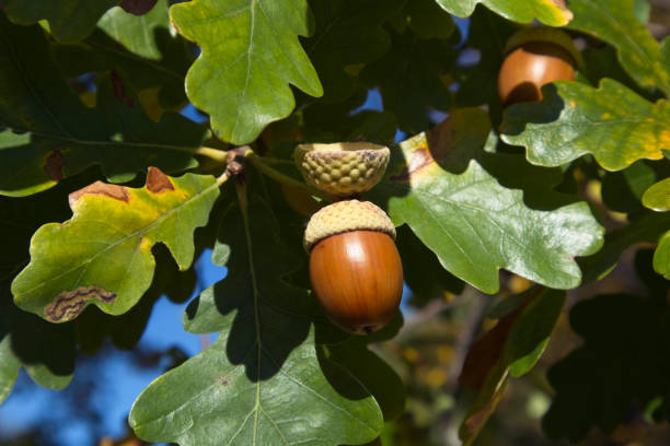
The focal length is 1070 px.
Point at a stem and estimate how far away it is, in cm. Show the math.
Position in the image: (279, 175)
Opposite edges: (246, 156), (328, 199)
Span in the image = √((328 - 246)² + (199 - 156)²) = 93 px
Actual span ≈ 2.0 cm
Depth = focal length · actual span / span in the image = 1070 · 2.0 / 93 = 23.0 cm
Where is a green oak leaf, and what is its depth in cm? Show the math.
Position in the image: (482, 211)
Opposite edges: (396, 159), (580, 274)
Span in the image = √((580 - 396)² + (274 - 159)²) = 217 px
Actual span ≈ 4.6 cm
Depth = focal length · actual span / span in the image = 1070 · 4.6 / 217 = 22.7 cm
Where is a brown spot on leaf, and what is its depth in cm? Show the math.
Position in the image: (76, 302)
Opposite edges: (44, 314), (115, 293)
Span in the image = √((115 - 44)² + (314 - 293)²) = 74 px
Actual span ≈ 1.4 cm
Depth = focal length · actual span / span in the image = 1070 · 1.4 / 74 = 20.2 cm
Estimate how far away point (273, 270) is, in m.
0.226
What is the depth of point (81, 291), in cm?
20.2
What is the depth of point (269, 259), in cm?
22.7
